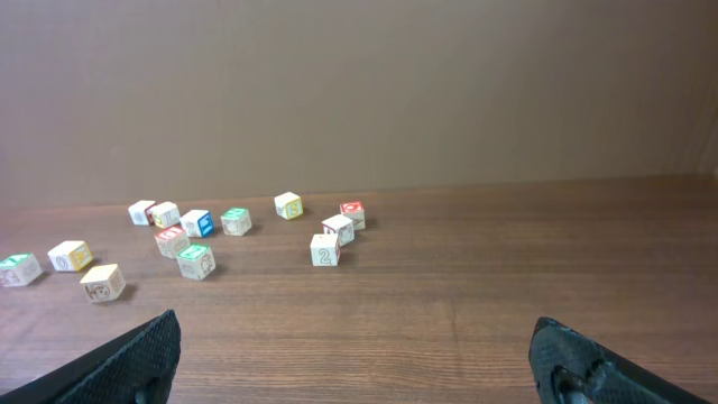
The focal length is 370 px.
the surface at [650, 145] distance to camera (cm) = 57.4
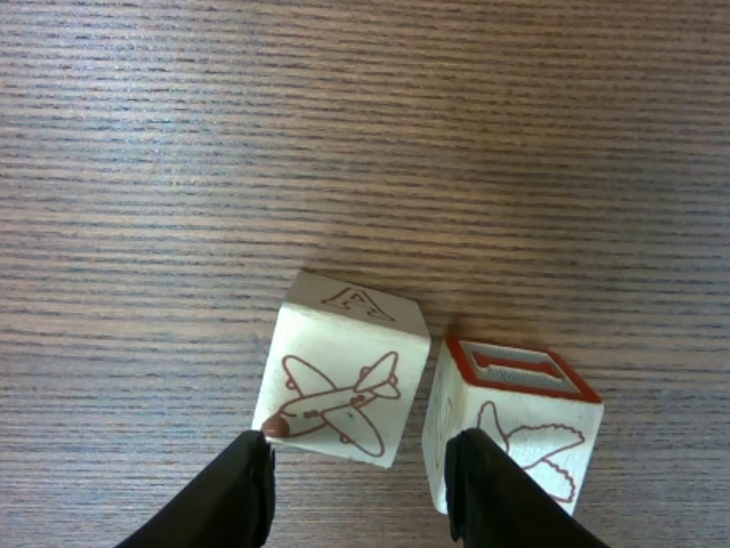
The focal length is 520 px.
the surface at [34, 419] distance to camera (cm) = 13.8
